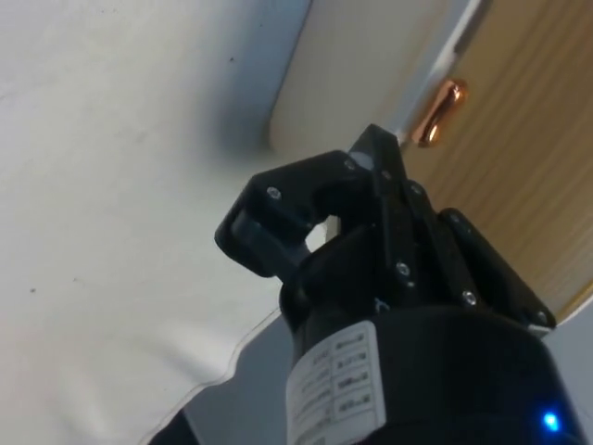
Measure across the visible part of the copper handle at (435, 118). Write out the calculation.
Real span ≈ 4.5 cm
Endpoints: (417, 145), (461, 80)
Span in the image = √((461 - 417)² + (145 - 80)²) = 78 px
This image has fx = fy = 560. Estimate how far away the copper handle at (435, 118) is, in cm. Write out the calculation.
Distance = focal length × real span / span in the image = 560 × 4.5 / 78 = 32.3 cm
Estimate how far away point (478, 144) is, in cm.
32.4
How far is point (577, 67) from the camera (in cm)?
28.1
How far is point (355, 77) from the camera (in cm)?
37.7
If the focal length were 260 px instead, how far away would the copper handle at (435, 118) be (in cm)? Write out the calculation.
Distance = focal length × real span / span in the image = 260 × 4.5 / 78 = 15.0 cm
